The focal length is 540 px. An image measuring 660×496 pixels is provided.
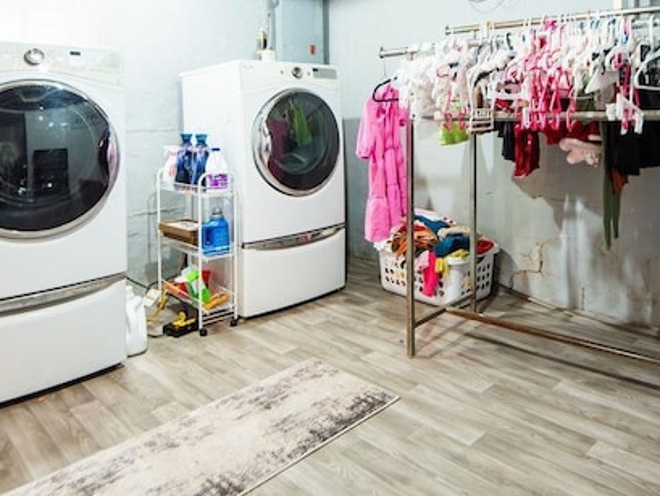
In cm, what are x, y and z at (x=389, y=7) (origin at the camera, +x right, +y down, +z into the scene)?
(45, -181, 401)

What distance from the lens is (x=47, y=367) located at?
247cm

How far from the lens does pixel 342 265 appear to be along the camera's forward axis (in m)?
3.82

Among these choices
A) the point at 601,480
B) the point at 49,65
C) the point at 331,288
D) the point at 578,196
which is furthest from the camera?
the point at 331,288

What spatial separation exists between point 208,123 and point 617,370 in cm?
268

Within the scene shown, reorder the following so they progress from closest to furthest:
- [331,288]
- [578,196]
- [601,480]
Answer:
[601,480] → [578,196] → [331,288]

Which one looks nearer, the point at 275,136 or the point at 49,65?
the point at 49,65

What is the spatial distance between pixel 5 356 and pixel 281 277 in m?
1.51

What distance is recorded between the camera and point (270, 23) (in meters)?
4.19

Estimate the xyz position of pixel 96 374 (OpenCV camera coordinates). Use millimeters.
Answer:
(-1114, 599, 2695)

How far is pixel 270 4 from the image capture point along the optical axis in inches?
164

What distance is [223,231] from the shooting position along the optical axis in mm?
3210

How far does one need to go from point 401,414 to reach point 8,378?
5.39ft

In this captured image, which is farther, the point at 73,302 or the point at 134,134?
the point at 134,134

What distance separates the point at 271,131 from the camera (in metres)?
3.26

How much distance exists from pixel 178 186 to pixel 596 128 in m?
2.29

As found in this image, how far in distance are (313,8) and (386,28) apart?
755 mm

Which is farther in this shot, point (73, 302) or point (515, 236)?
point (515, 236)

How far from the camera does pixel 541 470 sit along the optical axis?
1.85 m

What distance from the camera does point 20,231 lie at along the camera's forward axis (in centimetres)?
233

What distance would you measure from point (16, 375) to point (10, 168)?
87 cm

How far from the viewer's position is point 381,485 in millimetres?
1815

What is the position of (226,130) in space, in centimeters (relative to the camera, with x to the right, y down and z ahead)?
(-61, -71, 326)
